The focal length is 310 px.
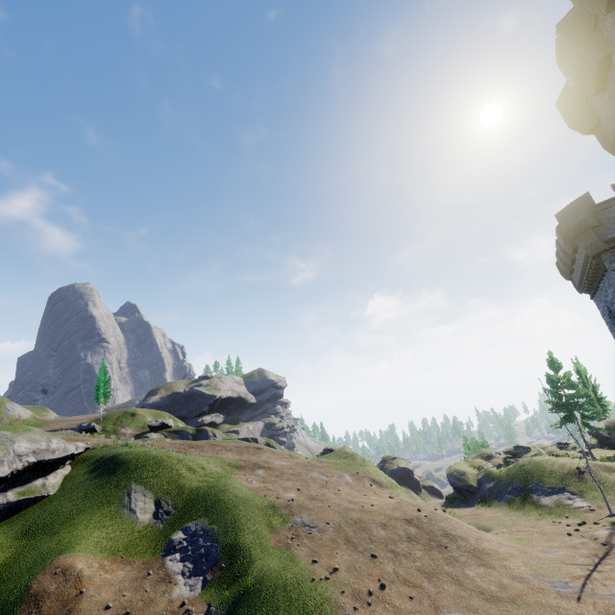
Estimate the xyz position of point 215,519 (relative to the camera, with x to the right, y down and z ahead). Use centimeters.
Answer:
(-611, 1412, 2048)

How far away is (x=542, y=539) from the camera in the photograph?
1859 cm

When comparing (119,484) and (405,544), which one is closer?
(405,544)

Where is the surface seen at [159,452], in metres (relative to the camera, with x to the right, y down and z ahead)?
(-13.48, 13.22, 28.11)

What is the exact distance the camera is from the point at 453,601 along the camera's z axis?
12.9 metres

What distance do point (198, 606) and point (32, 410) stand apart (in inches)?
3170

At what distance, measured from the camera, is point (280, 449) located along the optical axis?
1881 inches

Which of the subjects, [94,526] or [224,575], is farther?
[94,526]

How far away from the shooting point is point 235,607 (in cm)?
1385

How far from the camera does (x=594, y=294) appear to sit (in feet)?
74.5

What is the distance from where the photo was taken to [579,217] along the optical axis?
55.9 ft

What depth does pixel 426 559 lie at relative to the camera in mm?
15391

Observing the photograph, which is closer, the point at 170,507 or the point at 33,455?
the point at 170,507

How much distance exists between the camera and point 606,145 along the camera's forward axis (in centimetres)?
973

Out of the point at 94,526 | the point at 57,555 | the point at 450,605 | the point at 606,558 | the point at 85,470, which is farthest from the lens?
the point at 85,470

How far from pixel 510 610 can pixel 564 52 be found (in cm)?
1936

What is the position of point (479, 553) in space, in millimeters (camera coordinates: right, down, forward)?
(8799, 12643, 15773)

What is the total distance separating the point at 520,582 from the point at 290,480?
1654cm

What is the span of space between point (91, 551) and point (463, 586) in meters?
20.7

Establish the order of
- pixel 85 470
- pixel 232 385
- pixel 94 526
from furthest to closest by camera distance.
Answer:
pixel 232 385 > pixel 85 470 > pixel 94 526

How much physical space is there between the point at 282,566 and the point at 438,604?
283 inches

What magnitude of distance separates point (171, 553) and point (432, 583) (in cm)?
1495

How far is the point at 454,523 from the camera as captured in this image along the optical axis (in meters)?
18.0
